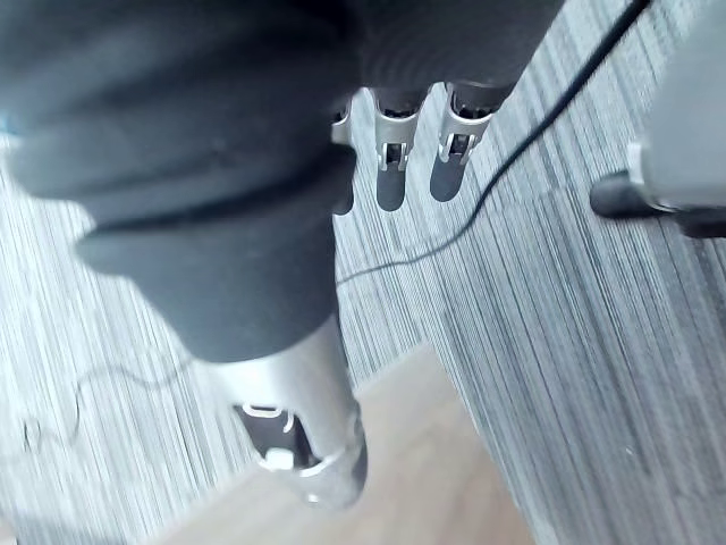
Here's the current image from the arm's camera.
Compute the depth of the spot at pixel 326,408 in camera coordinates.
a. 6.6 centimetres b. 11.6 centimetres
a.
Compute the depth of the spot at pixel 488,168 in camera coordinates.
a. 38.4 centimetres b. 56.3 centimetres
b.
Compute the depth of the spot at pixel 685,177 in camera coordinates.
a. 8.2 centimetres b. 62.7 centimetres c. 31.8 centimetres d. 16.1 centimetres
d.
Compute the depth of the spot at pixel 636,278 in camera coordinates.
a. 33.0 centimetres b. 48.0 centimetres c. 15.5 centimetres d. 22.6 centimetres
b.
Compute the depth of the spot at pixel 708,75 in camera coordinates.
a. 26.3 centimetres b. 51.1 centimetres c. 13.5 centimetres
c.
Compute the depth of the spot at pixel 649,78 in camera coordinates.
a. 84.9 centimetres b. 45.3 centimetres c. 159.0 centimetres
b.
